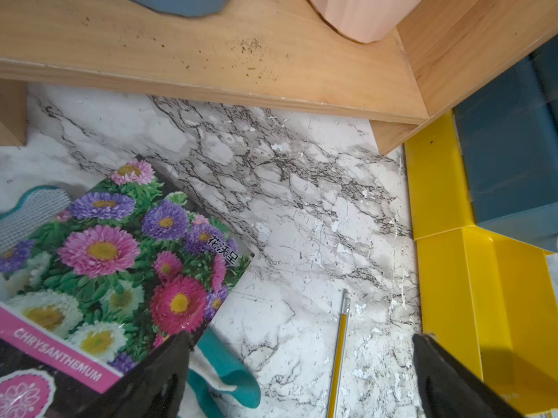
- farther of point (281, 203) and point (239, 74): Point (281, 203)
- point (89, 163) distance to camera: 7 inches
- closest between point (447, 212) and point (64, 250): Point (64, 250)
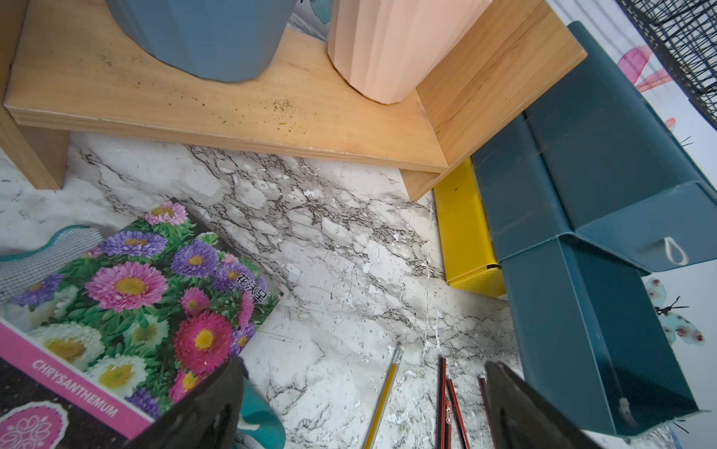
- farther of point (117, 268) and point (370, 339): Point (370, 339)
- point (85, 106) distance to camera: 6 inches
- closest between point (271, 237) and point (421, 159): Point (271, 237)
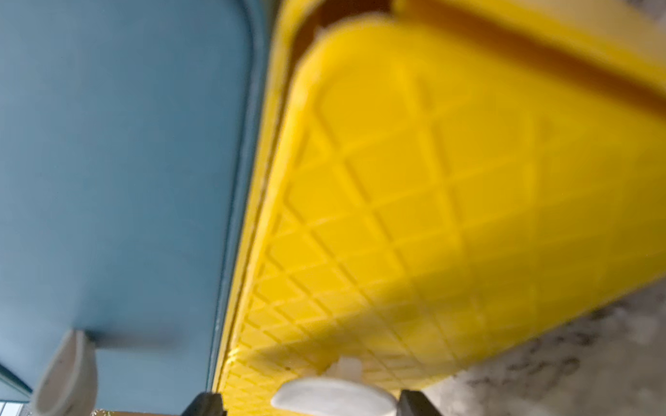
- farther of point (75, 171) and point (27, 320): Point (27, 320)
- point (657, 0) distance to camera: 3 inches
- closest between point (323, 315) and point (156, 396): Point (323, 315)
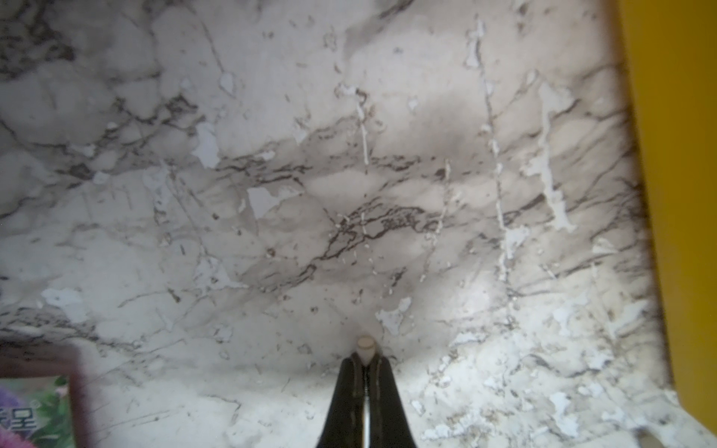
- point (153, 188) distance to camera: 3 inches
